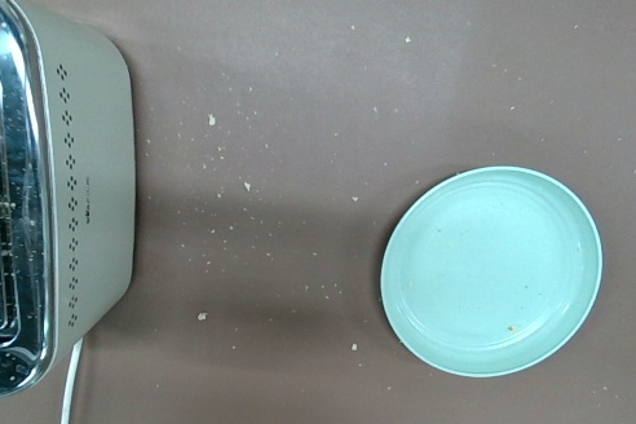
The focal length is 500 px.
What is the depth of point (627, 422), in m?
0.51
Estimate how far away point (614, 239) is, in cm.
46.1
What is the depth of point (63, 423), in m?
0.51
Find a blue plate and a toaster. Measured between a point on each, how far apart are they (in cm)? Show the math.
Blue plate: pixel (491, 272), depth ≈ 46.7 cm
Toaster: pixel (45, 80), depth ≈ 27.3 cm
Offset across the image ≈ 34.4 cm
Depth offset = 46.7 - 27.3 = 19.4 cm
Distance = sqrt(offset across the image^2 + depth offset^2) = sqrt(34.4^2 + 19.4^2) = 39.5 cm
